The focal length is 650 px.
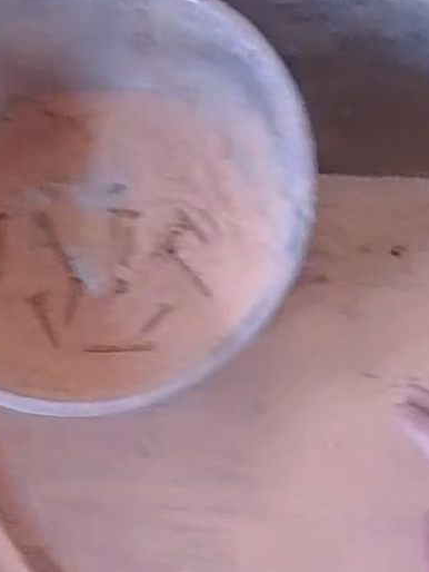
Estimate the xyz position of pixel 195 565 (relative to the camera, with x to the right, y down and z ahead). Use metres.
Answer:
(-0.013, 0.191, 0.422)

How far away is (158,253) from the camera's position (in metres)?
0.471

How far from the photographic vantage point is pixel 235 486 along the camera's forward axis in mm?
434

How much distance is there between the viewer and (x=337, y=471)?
43.7 centimetres

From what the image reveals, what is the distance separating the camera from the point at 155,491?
43.2cm

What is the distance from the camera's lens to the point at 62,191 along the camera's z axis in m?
0.490

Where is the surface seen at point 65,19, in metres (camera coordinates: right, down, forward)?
(-0.100, -0.173, 0.463)

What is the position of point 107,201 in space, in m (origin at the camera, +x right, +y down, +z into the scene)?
(-0.079, -0.059, 0.487)

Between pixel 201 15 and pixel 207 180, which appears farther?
pixel 207 180

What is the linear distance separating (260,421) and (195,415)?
46mm

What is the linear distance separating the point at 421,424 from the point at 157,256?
8.33 inches

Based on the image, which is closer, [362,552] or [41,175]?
[362,552]

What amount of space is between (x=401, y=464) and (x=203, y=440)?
0.135 m

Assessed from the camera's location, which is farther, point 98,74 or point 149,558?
point 98,74

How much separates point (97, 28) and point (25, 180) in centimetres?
11.3

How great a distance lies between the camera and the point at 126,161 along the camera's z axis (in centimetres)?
49.5

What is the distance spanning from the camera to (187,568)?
1.382ft

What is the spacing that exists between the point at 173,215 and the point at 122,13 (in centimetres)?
13.3

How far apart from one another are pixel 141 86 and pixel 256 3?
98 millimetres

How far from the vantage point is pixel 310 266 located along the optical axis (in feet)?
1.546

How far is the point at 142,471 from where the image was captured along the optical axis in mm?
435
